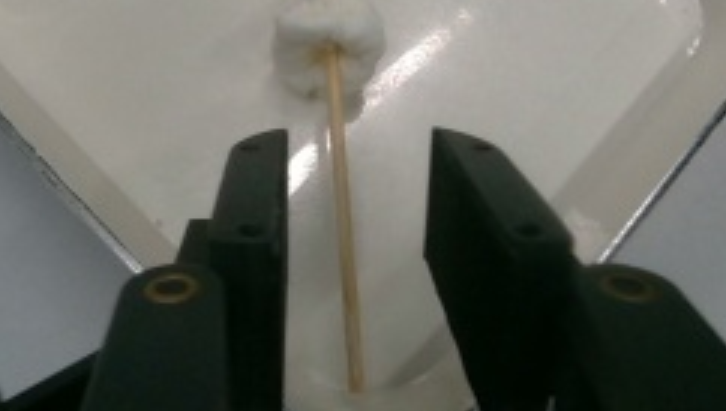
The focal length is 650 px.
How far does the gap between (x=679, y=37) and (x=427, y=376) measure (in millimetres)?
100

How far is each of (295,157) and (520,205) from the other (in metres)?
0.065

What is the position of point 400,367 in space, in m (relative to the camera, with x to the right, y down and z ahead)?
(0.006, 0.030, 0.125)

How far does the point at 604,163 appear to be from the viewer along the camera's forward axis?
0.145 m

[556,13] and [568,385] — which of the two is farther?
[556,13]

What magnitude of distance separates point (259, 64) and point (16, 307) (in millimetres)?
69

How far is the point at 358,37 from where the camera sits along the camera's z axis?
125 mm

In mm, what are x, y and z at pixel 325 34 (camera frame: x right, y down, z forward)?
(-7, -33, 124)

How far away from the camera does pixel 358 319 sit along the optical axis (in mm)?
127

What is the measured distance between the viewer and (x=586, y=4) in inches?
6.18

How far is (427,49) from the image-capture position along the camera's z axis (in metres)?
0.147

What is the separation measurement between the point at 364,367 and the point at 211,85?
0.065 metres

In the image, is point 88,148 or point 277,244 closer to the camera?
point 277,244

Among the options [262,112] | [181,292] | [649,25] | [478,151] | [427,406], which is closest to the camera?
[181,292]

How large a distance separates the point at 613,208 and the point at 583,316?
2.78 inches

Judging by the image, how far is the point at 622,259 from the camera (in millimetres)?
142

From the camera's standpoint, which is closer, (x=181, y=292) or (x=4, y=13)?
(x=181, y=292)

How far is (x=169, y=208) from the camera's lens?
0.127 m

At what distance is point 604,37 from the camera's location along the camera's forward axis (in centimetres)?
15.5

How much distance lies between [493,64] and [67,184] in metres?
0.094

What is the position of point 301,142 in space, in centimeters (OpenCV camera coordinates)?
(-1.3, -1.3, 13.6)

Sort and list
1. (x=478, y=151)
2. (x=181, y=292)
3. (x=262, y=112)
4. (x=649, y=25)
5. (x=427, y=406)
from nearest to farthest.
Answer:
(x=181, y=292), (x=478, y=151), (x=427, y=406), (x=262, y=112), (x=649, y=25)

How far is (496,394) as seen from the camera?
7.7 cm
